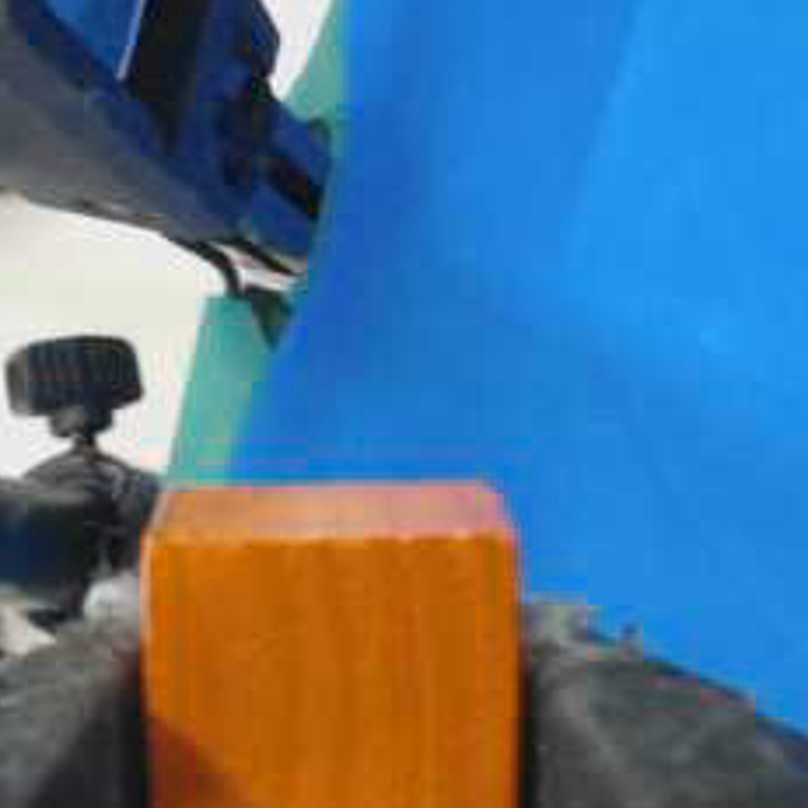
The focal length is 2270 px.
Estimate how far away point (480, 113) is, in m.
0.420
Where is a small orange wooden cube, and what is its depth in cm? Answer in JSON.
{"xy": [330, 620], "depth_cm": 14.7}
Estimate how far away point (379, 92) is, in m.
0.411
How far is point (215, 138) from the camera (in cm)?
30.0
